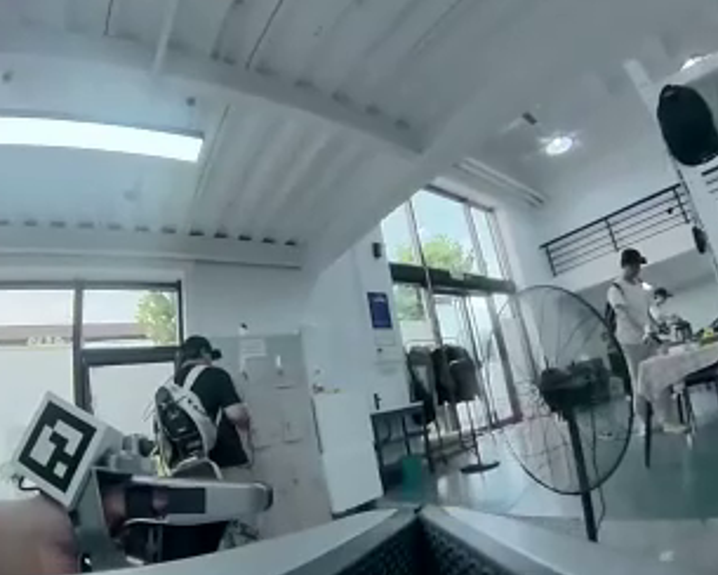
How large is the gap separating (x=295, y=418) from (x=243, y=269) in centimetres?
164.2

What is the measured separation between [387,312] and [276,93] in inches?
120.98

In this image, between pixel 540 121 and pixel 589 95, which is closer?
pixel 589 95

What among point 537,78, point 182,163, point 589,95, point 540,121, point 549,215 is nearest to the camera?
point 537,78

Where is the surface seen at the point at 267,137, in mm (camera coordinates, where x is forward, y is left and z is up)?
(2388, 639, 1024)

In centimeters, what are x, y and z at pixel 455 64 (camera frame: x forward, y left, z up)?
(197.1, -54.7, 138.0)

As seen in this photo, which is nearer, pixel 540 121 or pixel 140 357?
pixel 140 357

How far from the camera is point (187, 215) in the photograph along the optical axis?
3074 mm

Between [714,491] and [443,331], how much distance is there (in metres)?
4.342

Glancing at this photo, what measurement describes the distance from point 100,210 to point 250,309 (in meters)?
1.627

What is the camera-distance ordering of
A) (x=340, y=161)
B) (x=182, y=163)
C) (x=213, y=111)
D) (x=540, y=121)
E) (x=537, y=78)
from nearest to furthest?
1. (x=537, y=78)
2. (x=213, y=111)
3. (x=182, y=163)
4. (x=340, y=161)
5. (x=540, y=121)

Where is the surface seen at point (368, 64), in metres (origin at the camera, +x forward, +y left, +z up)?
(1.942, -0.024, 1.302)

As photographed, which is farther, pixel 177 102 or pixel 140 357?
pixel 140 357

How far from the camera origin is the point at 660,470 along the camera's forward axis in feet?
5.300

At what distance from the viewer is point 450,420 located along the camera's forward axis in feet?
15.205

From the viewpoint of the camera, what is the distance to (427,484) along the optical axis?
3.053 metres

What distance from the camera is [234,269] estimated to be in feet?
11.914

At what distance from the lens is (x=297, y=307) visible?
3.846m

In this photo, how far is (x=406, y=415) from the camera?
381.4 cm

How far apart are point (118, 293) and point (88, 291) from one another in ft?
0.944

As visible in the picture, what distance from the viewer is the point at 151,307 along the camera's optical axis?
3.315 meters

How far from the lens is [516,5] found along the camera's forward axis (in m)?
1.562

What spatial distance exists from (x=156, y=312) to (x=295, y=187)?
181.1cm
